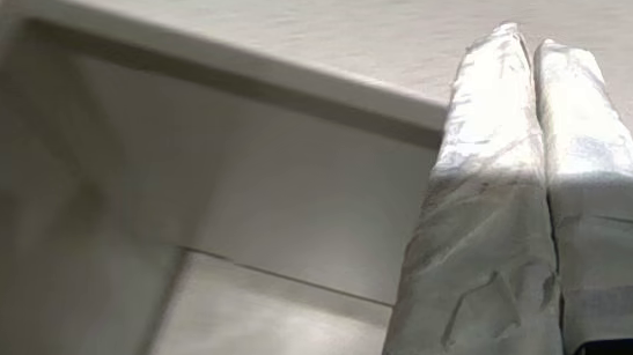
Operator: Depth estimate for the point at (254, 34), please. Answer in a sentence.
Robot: From the lens, the point at (254, 34) is about 19.4 in away.
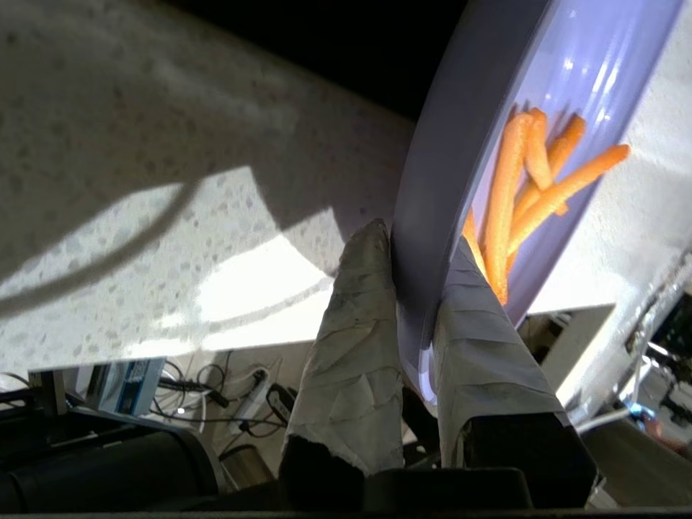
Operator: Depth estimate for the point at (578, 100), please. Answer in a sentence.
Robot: From the lens, the point at (578, 100) is about 7.6 in away.
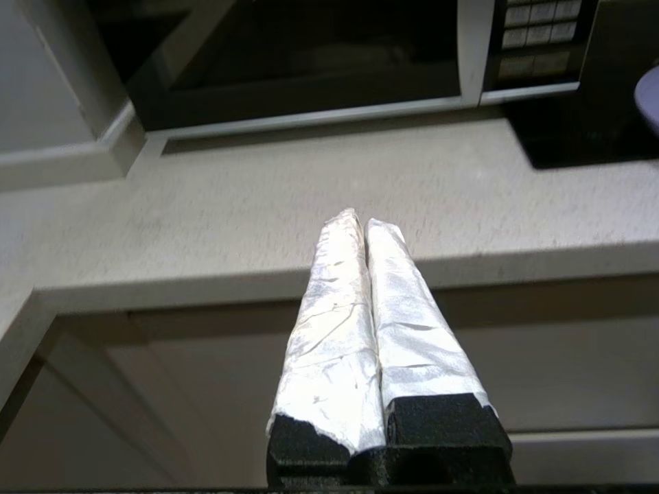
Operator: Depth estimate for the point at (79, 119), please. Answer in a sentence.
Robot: From the lens, the point at (79, 119) is about 19.2 in away.
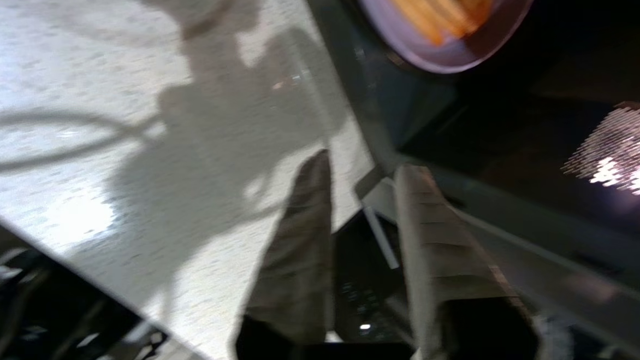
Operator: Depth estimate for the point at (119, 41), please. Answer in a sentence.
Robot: From the lens, the point at (119, 41) is about 8.4 in away.
